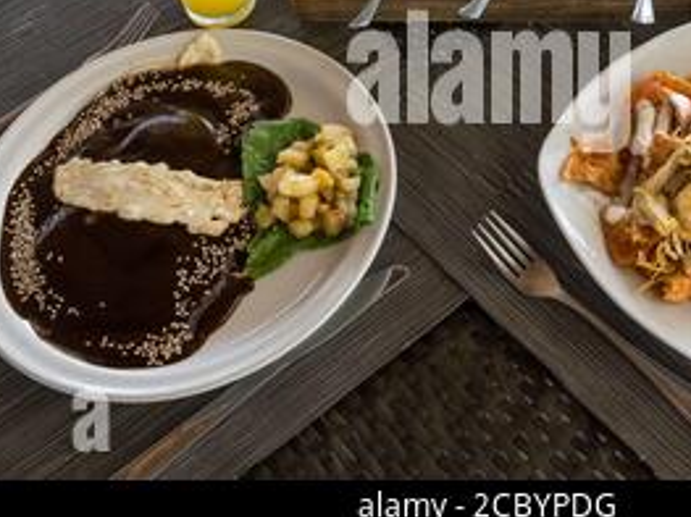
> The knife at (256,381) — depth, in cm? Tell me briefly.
Seen from the camera, the knife at (256,381) lies at a depth of 75.1 cm.
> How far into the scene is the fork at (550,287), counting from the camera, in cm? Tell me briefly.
The fork at (550,287) sits 78.1 cm from the camera.
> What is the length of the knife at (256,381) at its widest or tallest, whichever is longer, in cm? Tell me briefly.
The longest side of the knife at (256,381) is approximately 21.1 cm.
